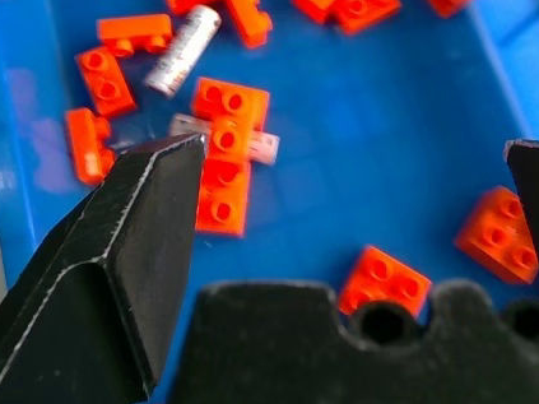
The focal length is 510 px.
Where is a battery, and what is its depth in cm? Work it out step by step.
Pixel: (166, 78)
Edges: (157, 90), (211, 9)
Apparent size = √((211 - 157)² + (90 - 9)²) = 97 px
Real size ≈ 4.6 cm
Distance = focal length × real size / apparent size = 510 × 4.6 / 97 = 24.2 cm
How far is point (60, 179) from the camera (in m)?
0.190
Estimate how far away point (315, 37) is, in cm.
25.1
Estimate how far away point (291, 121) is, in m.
0.237
